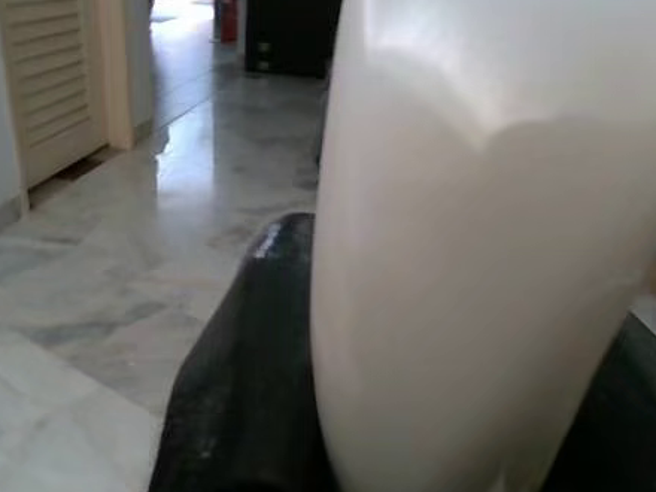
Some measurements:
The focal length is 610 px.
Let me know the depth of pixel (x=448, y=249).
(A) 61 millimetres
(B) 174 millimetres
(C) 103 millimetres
A
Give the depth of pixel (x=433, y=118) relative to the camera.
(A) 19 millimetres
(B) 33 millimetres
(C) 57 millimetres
C
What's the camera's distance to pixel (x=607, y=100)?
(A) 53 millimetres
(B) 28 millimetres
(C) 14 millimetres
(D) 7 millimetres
A
